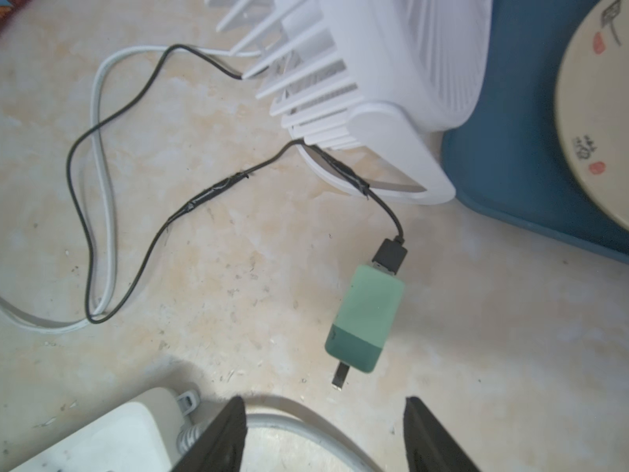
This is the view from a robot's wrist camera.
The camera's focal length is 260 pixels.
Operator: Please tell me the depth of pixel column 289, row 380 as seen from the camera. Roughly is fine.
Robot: About 0.16 meters.
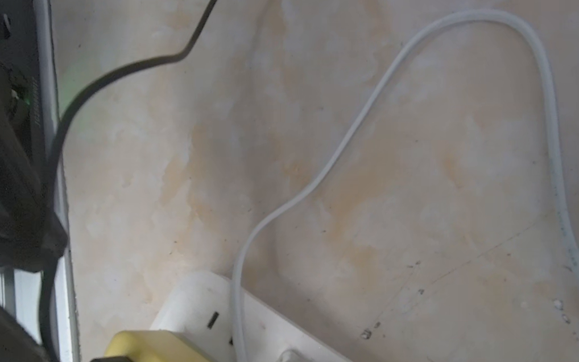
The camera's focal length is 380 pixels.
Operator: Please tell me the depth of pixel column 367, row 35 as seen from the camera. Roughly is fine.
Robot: About 0.22 meters.
